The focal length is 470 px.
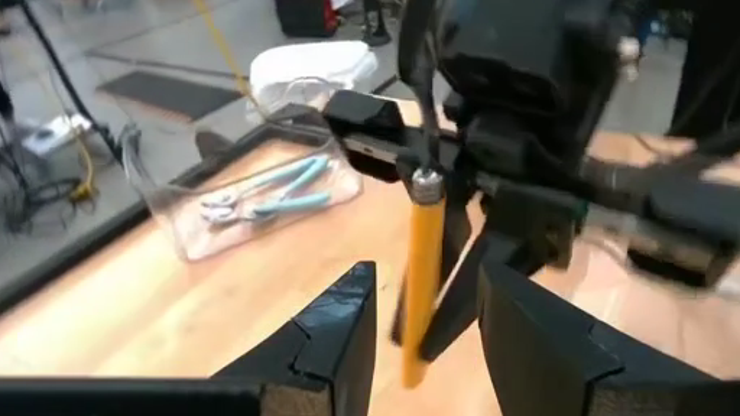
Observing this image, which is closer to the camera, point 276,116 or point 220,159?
point 220,159

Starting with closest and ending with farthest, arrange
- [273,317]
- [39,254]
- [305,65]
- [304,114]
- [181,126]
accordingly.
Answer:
[273,317]
[304,114]
[305,65]
[39,254]
[181,126]

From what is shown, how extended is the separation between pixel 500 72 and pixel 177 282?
43.2 centimetres

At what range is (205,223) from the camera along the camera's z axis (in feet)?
1.862

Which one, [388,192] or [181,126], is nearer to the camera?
[388,192]

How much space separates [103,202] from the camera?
7.673 ft

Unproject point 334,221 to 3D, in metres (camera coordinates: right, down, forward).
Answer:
(-0.041, 0.016, 0.544)

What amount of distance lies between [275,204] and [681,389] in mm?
548

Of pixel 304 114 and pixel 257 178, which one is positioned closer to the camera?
pixel 257 178

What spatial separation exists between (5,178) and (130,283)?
280.4 centimetres

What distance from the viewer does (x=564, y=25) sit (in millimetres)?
147

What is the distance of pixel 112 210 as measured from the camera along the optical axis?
7.488 ft

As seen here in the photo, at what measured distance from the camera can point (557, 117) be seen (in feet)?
0.595

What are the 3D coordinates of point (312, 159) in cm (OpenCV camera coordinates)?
(-7.7, -6.5, 63.1)

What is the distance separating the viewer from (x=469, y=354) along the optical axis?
14.64 inches

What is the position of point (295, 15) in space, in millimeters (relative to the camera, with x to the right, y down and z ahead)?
(-620, -1604, 3875)

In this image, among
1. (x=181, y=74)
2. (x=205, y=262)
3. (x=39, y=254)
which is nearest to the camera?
(x=205, y=262)

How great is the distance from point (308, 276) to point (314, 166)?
7.49 inches

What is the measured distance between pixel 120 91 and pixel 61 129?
77.5 cm

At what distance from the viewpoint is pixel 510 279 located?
0.300ft

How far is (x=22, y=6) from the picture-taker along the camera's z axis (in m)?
2.383

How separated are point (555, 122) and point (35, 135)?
3.369 metres

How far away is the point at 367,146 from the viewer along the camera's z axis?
236 millimetres
